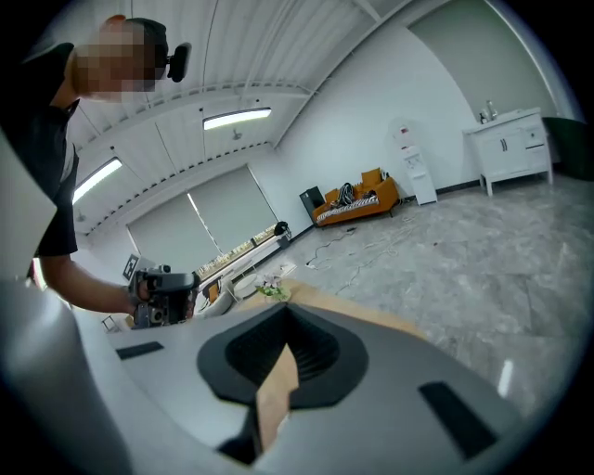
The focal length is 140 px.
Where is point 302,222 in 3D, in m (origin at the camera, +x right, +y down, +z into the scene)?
(0.385, -0.422, 4.141)

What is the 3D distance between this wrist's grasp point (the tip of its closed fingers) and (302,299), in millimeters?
591

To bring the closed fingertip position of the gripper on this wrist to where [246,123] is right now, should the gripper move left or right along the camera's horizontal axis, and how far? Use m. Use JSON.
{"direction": "left", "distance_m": 0.891}

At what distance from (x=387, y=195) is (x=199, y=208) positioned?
3.92m

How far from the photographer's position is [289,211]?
3.98m

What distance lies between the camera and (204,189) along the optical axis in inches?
122.19

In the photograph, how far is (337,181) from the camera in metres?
2.97

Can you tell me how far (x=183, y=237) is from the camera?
2.84m

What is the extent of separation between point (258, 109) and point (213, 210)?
7.966ft

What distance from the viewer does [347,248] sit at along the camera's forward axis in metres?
1.84

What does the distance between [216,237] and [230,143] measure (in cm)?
229.7

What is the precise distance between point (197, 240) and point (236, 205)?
4.278 feet

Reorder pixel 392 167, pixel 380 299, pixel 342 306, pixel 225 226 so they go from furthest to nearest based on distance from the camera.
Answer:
1. pixel 225 226
2. pixel 392 167
3. pixel 380 299
4. pixel 342 306

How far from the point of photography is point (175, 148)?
6.156 ft

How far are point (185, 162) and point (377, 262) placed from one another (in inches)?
150.86

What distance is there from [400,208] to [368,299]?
189.8 cm

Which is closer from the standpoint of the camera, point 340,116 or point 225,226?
point 340,116

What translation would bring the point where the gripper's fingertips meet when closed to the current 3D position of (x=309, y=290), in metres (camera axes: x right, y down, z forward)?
(0.109, 0.222, 0.564)

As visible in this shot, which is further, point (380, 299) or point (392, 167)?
point (392, 167)

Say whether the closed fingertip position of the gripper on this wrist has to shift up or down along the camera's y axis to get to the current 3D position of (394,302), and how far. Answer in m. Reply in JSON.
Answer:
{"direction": "down", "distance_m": 0.390}

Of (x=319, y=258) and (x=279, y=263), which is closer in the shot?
(x=319, y=258)

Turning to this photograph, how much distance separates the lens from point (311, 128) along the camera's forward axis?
8.709ft

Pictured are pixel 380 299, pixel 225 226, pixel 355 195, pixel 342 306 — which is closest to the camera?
pixel 342 306

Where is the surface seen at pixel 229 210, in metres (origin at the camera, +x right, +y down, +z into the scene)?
(-1.509, -0.665, 3.363)

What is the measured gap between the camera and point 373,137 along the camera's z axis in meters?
1.88

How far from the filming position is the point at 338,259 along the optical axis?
5.672ft

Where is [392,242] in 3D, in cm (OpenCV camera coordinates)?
(114.2, 7.1, 134.3)
